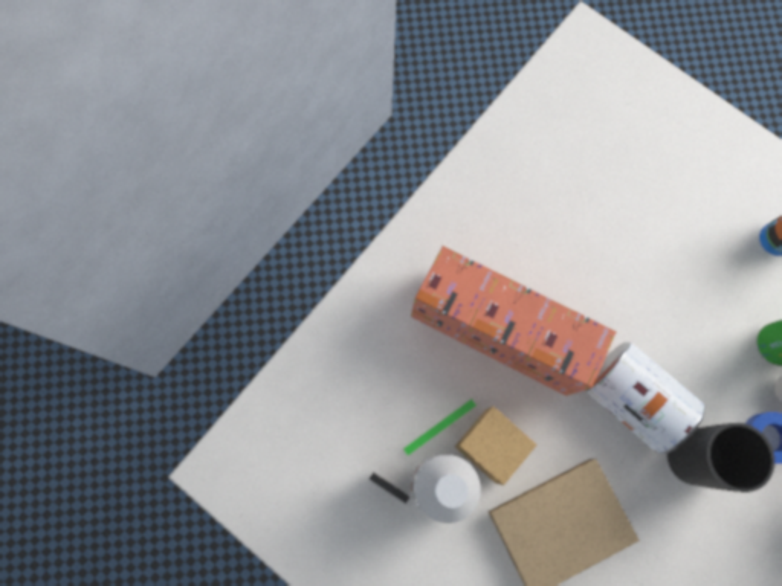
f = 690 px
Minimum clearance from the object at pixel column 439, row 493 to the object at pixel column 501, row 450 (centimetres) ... 1 centimeter
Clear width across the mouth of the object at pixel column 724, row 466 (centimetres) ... 6 centimeters
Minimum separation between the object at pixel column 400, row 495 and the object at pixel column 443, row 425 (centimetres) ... 4 centimeters
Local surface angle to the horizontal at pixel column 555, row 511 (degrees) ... 0°
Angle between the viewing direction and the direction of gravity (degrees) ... 14°
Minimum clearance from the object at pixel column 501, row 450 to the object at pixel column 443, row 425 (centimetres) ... 1 centimeter
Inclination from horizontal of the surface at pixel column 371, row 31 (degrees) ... 90°
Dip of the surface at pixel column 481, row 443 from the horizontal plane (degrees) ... 0°
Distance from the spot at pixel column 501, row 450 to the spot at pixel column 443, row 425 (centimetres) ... 8 centimeters
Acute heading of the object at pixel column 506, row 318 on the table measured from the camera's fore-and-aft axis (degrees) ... 67°
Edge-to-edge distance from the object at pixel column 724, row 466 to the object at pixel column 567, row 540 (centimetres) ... 8 centimeters
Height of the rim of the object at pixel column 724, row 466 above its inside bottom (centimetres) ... 10 centimeters
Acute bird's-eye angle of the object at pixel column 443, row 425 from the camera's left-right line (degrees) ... 35°
